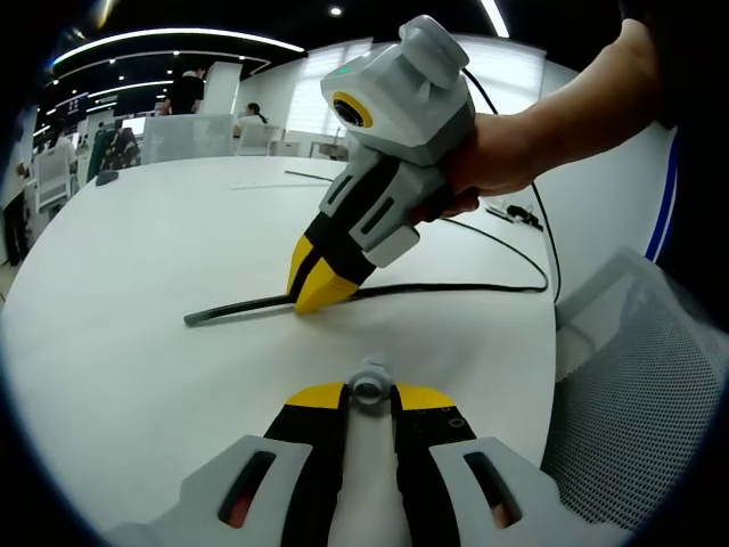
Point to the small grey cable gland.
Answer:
(373, 380)

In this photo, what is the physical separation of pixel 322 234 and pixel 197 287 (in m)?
0.115

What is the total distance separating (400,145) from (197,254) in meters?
0.213

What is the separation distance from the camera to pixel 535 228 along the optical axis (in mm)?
1374

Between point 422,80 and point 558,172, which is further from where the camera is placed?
point 558,172

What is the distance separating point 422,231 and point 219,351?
1.256ft

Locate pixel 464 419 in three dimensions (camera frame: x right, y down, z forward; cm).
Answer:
(3.5, 5.3, 7.2)

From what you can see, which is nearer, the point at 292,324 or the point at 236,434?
the point at 236,434

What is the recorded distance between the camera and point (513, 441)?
0.357ft

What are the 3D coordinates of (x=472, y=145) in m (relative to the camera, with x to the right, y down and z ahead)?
(0.065, -0.082, 0.125)

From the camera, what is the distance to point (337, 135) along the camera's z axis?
333.0cm

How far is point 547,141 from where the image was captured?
0.377 feet

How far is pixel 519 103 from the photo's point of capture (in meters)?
1.628

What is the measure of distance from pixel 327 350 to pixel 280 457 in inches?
4.02

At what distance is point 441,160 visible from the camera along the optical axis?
127 mm

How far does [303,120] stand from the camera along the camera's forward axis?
3.722 meters

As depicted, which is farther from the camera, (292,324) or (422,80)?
(292,324)

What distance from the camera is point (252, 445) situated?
5.2 centimetres
